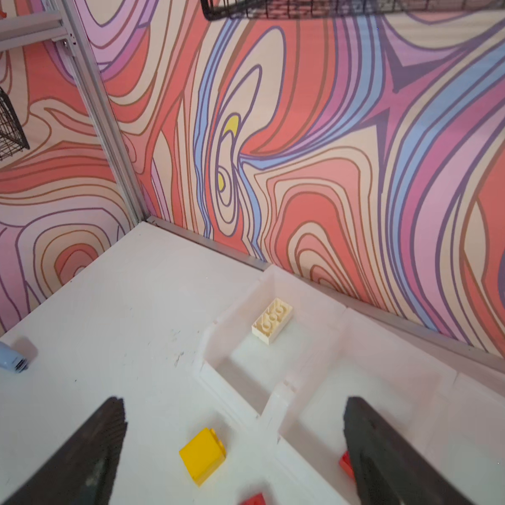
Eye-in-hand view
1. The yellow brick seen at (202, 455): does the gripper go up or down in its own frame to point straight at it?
Shift down.
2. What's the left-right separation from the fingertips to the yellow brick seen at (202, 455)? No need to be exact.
Should be 3 cm to the left.
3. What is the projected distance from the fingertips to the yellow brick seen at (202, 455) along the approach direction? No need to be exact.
About 13 cm along the axis.
